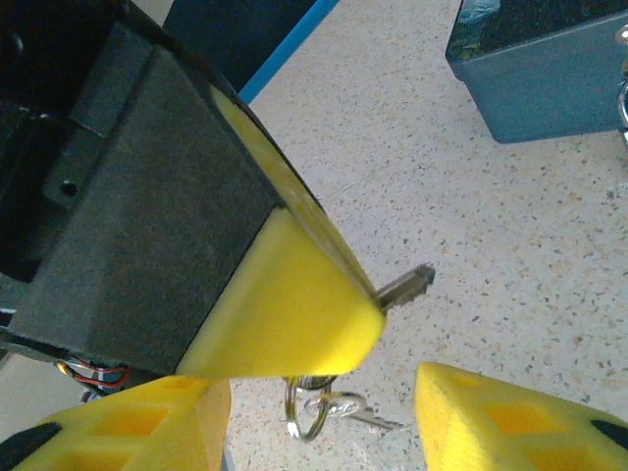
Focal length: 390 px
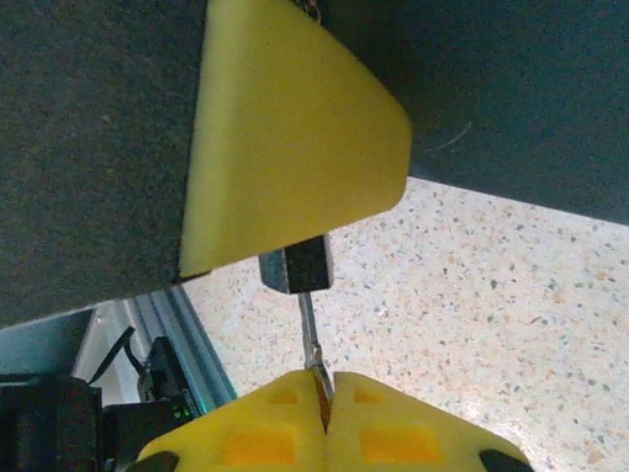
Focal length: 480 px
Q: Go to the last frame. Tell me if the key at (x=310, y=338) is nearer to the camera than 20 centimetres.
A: Yes.
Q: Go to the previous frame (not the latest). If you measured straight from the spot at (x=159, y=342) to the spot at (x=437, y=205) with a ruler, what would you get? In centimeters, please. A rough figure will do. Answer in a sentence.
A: The distance from the spot at (x=159, y=342) to the spot at (x=437, y=205) is 23 centimetres.
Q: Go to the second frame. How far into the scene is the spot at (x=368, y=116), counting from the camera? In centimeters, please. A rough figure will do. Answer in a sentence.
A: The camera sees the spot at (x=368, y=116) at a depth of 7 centimetres.
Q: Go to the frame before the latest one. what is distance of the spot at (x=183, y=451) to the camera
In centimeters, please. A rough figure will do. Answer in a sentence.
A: The image puts the spot at (x=183, y=451) at a depth of 7 centimetres.
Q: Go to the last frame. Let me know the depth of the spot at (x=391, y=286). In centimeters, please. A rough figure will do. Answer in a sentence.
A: The camera sees the spot at (x=391, y=286) at a depth of 27 centimetres.
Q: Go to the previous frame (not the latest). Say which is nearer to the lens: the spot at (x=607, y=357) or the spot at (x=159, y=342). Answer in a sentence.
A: Out of the spot at (x=607, y=357) and the spot at (x=159, y=342), closest to the camera is the spot at (x=159, y=342).
